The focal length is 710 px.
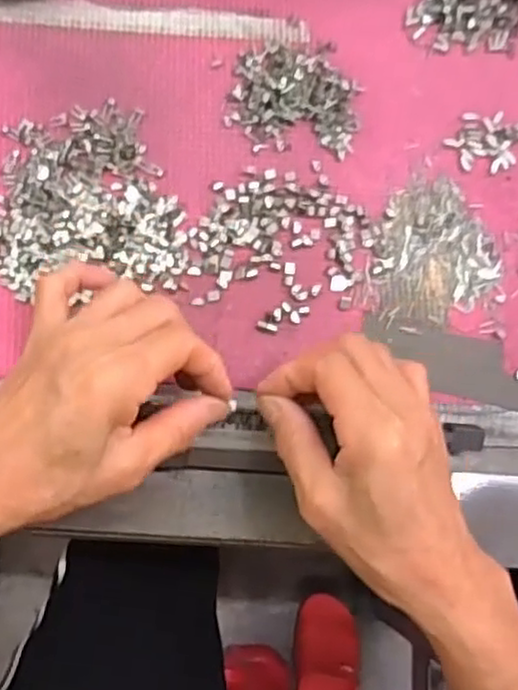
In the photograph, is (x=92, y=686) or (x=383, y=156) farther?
(x=92, y=686)

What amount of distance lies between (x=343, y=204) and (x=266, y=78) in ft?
0.276

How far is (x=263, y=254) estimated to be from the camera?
396 mm

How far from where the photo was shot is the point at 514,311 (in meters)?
0.412

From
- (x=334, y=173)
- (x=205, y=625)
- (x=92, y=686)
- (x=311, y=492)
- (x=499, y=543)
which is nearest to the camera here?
(x=311, y=492)

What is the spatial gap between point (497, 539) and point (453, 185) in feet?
0.655

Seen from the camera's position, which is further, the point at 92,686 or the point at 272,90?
the point at 92,686

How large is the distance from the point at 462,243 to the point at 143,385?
0.708 feet

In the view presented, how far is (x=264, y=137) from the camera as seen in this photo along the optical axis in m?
0.419

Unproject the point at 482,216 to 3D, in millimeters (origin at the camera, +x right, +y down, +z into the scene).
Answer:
(125, -70, 427)

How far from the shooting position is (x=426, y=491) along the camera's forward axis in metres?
0.299

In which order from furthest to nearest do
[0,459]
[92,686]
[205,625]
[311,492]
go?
[205,625], [92,686], [311,492], [0,459]

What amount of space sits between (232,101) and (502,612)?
0.303 meters

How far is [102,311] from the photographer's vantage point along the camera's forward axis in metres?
0.314

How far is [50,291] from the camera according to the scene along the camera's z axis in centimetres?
32.7

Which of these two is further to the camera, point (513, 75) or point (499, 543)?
point (513, 75)

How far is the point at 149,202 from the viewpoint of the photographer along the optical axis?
1.293 feet

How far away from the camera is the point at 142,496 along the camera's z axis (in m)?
0.368

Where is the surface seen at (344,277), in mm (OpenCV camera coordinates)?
(46, -35, 401)

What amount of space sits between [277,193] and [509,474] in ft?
0.654

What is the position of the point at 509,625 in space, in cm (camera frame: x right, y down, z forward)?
(10.9, 12.3, 30.6)

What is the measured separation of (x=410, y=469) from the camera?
0.294 metres

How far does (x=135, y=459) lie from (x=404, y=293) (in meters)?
0.184
